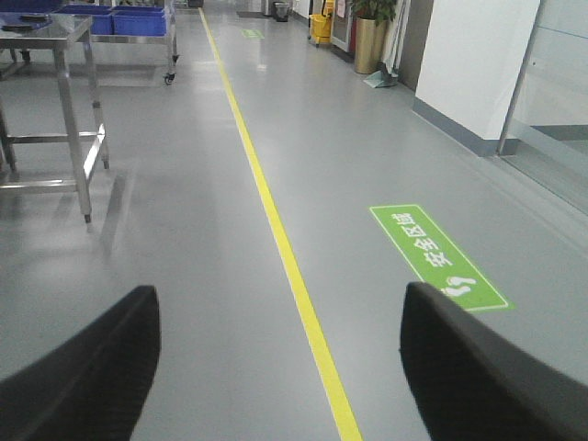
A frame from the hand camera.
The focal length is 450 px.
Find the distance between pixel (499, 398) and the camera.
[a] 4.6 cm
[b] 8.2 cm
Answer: b
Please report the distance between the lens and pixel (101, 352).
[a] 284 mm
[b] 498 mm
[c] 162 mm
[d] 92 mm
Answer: d
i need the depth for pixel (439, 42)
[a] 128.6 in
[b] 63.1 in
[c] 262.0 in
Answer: a
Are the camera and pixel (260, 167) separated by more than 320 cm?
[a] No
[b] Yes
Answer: a
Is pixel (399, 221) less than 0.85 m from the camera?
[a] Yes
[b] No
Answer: b
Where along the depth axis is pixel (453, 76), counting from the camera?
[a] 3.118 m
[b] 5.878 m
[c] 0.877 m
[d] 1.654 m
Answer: a
